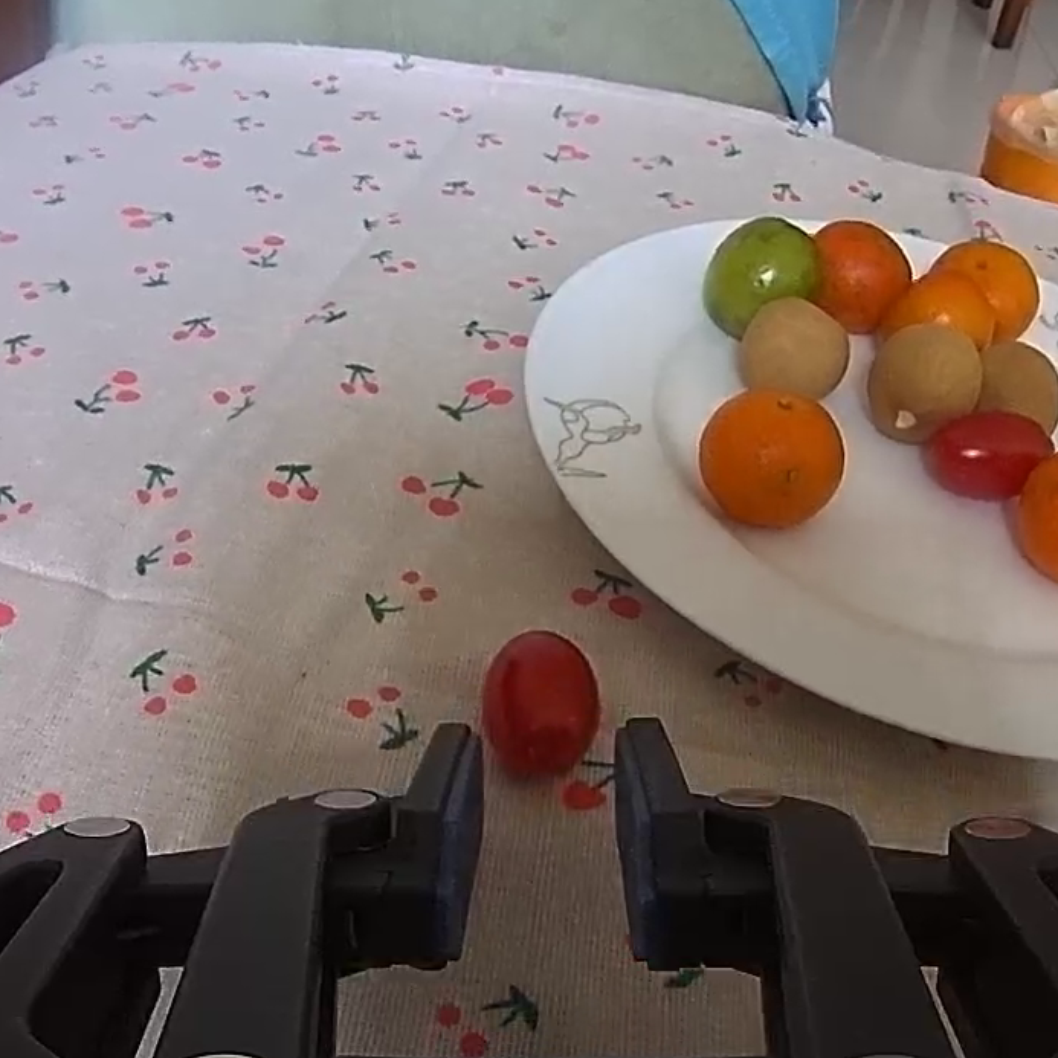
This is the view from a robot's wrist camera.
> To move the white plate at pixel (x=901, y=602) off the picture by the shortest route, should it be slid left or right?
Right
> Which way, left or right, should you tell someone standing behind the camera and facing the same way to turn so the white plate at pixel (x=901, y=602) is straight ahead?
Right
